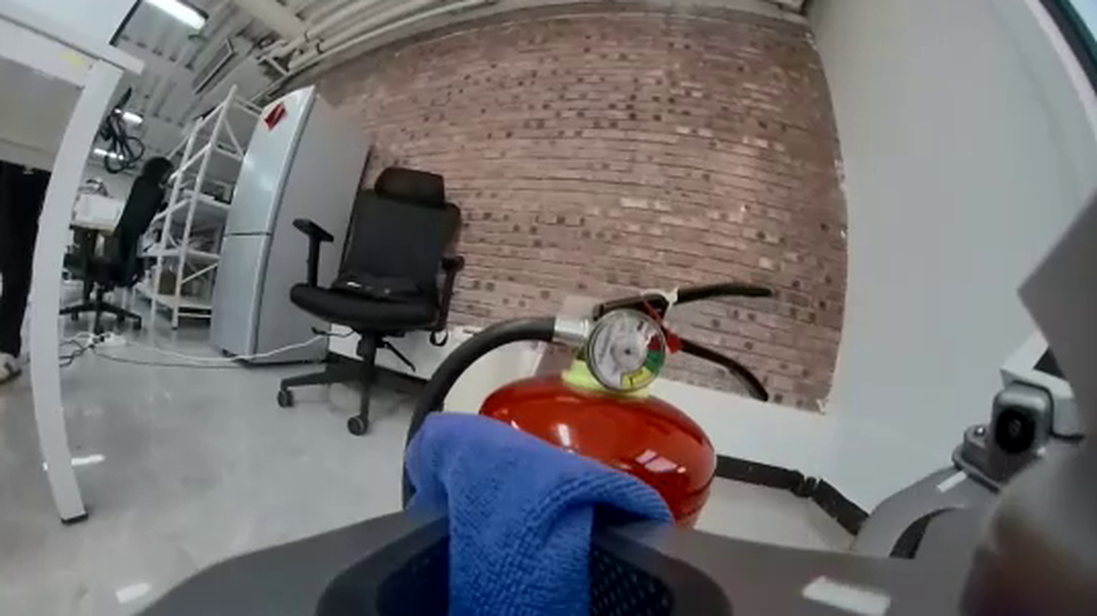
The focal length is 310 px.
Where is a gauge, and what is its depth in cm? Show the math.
Pixel: (625, 348)
Opposite edges: (607, 388), (644, 315)
Size in the image = sqrt((644 - 607)^2 + (388 - 315)^2) = 82 px
Real size: about 3.7 cm
Depth = focal length * real size / size in the image = 310 * 3.7 / 82 = 14.0 cm
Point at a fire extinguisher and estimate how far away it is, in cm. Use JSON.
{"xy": [598, 410], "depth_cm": 12.8}
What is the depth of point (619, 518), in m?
0.079
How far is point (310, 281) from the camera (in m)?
1.089
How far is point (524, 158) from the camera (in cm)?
140.0
